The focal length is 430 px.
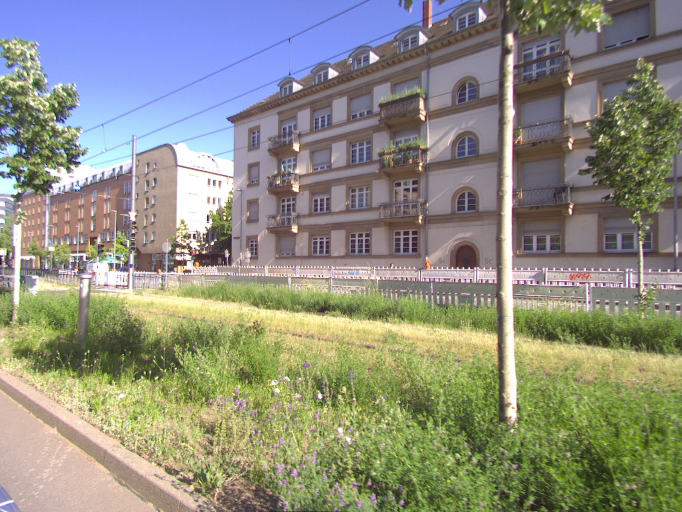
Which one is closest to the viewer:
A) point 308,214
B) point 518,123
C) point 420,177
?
point 518,123

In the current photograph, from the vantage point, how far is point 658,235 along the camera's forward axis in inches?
786

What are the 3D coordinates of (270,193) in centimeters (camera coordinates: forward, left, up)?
(3456, 581, 494)

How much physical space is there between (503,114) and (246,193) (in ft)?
120

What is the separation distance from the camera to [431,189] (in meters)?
26.6

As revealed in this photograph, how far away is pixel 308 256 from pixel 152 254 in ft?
133

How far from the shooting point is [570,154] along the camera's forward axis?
22.1m

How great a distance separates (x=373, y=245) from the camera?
29064 mm

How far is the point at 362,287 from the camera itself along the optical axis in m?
16.1

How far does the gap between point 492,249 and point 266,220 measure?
18911mm

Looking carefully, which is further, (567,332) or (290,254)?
(290,254)

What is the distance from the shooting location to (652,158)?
1068 cm

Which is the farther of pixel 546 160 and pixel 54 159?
pixel 546 160

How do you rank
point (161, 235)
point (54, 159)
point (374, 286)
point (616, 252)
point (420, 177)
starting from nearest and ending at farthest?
point (54, 159) → point (374, 286) → point (616, 252) → point (420, 177) → point (161, 235)

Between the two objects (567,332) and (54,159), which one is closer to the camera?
(54,159)

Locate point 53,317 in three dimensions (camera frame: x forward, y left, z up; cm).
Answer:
(876, 622, -130)

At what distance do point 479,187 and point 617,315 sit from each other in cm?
1642

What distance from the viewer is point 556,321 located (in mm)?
10285

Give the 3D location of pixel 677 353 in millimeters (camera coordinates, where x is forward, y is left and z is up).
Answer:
(8468, -6253, -1755)

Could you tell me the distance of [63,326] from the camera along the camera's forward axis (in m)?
8.39

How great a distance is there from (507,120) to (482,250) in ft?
75.7

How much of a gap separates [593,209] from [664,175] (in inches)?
497

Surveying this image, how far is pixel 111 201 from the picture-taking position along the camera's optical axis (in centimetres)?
7440
